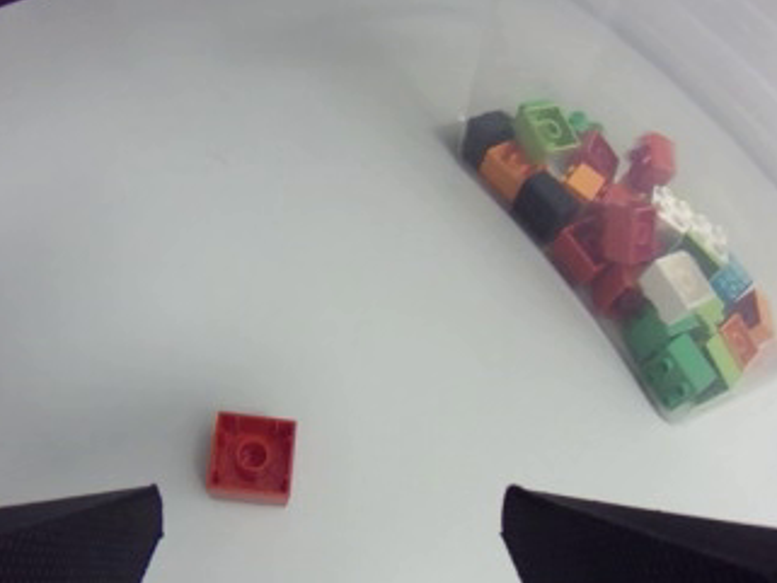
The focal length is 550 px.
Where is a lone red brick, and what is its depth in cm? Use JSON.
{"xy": [252, 455], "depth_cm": 22.1}
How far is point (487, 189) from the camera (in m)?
0.332
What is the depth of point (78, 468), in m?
0.214
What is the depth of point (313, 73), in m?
0.370
